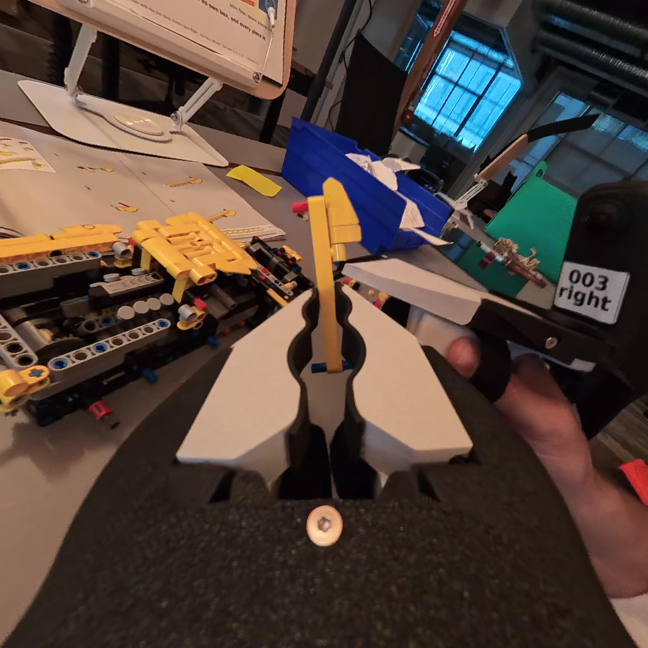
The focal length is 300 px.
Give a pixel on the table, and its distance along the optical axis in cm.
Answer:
[52, 482], 13.8 cm

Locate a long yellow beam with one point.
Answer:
(324, 269)

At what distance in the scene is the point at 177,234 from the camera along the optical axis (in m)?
0.20

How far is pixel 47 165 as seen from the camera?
26.9 centimetres

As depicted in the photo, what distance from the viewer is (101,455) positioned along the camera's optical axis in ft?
0.50

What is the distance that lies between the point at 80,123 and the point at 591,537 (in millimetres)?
620

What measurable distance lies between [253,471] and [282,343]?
42 millimetres

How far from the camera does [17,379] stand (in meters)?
0.12

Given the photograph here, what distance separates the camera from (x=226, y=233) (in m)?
0.35

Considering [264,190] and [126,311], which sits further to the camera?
[264,190]

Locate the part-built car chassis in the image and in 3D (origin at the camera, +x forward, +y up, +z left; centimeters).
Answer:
[129, 308], at (17.3, 1.0, 11.0)

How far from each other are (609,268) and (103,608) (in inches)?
9.50

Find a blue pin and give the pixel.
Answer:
(316, 366)

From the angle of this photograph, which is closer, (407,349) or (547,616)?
(547,616)

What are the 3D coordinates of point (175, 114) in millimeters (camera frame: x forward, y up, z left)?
(483, 341, 239)

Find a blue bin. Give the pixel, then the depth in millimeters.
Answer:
(376, 210), 469 millimeters

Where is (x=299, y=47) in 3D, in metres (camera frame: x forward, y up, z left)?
(3.849, 3.642, 0.310)

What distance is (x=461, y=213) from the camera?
52.77 inches

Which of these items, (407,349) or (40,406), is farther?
(40,406)

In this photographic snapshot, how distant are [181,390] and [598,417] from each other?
1.14 meters

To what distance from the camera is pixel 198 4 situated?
1.098 feet

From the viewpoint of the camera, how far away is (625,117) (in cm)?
471.5

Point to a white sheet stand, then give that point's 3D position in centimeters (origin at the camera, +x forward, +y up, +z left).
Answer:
[129,122], at (41.9, 28.3, 27.1)
